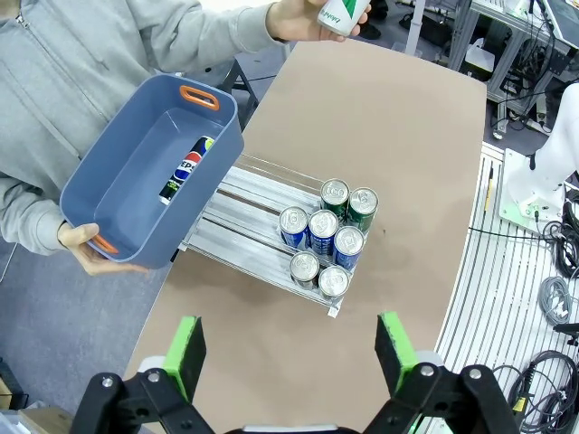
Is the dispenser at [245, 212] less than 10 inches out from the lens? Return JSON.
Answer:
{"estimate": false}
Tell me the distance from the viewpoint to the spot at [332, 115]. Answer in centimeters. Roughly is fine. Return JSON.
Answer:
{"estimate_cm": 80}
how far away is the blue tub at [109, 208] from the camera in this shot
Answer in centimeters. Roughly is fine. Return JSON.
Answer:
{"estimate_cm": 51}
